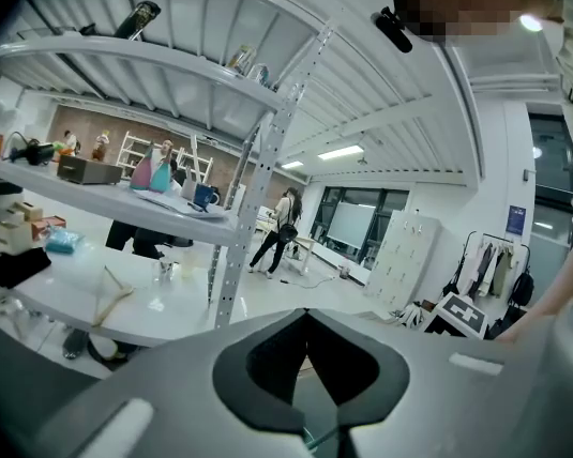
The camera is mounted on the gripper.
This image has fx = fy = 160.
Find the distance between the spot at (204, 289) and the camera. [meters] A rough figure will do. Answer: 0.80
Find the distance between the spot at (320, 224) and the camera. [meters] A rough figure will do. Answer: 5.23
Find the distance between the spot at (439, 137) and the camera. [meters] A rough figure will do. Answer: 1.57
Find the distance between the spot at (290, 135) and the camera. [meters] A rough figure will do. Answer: 3.52
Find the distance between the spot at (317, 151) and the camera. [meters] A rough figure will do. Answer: 3.78
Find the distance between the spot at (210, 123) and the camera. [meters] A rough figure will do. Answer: 0.74
